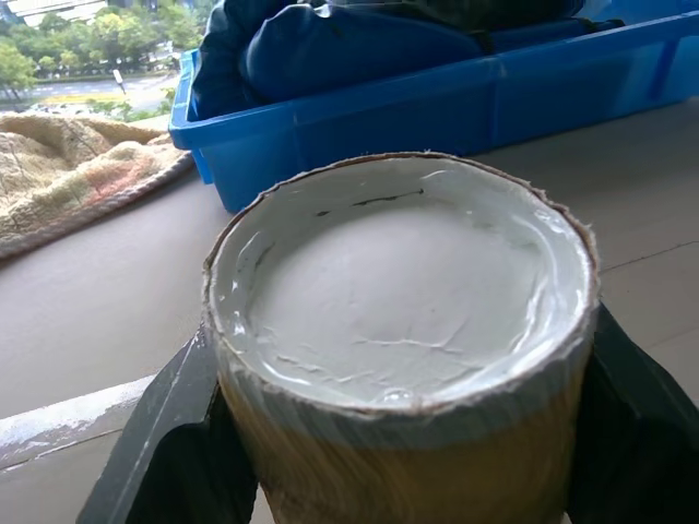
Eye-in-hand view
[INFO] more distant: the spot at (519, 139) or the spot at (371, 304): spot at (519, 139)
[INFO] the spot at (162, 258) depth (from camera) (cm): 26.2
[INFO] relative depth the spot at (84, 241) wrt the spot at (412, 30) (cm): 4.6
